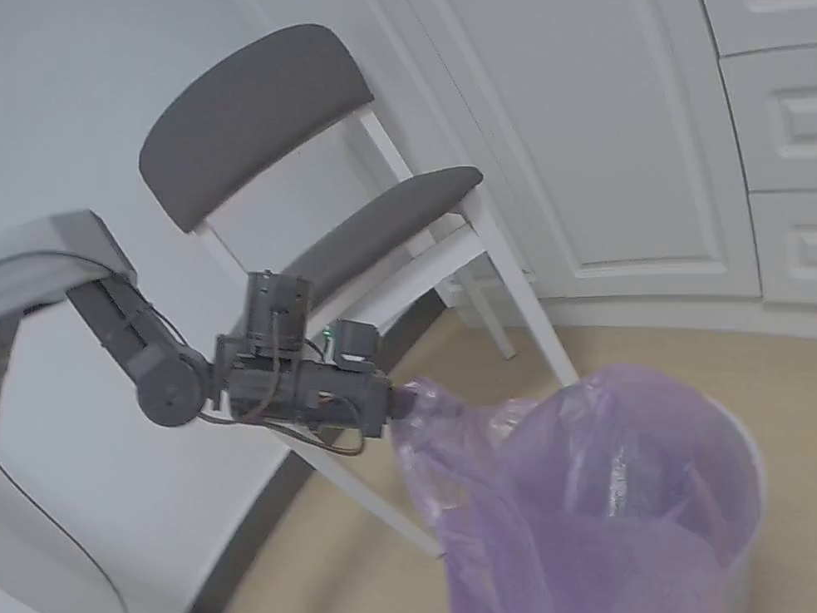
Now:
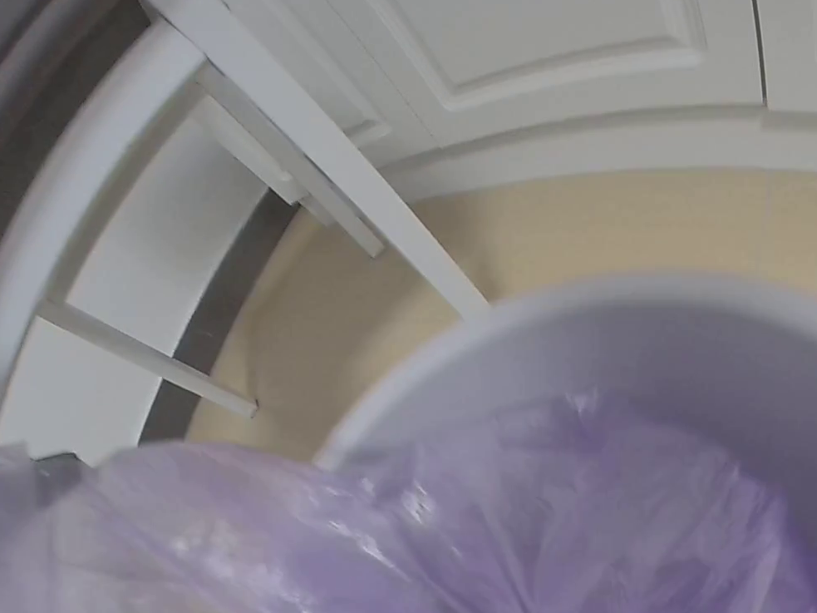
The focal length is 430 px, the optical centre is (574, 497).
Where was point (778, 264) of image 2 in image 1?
[762, 393]
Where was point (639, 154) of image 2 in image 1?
[691, 319]
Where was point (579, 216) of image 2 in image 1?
[649, 355]
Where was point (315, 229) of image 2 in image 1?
[461, 326]
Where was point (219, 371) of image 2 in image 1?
hidden
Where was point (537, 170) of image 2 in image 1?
[626, 321]
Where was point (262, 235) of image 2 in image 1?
[417, 322]
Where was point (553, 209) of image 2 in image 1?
[634, 348]
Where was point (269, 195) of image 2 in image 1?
[427, 294]
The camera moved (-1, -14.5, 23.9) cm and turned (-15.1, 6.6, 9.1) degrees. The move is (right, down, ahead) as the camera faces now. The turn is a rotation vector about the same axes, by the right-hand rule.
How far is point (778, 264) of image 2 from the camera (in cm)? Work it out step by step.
Same point in image 1: (762, 393)
Lens distortion: too large to triangulate
Estimated depth ≈ 34.9 cm
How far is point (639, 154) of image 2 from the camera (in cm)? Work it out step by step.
Same point in image 1: (691, 319)
Lens distortion: too large to triangulate
Estimated depth ≈ 41.4 cm
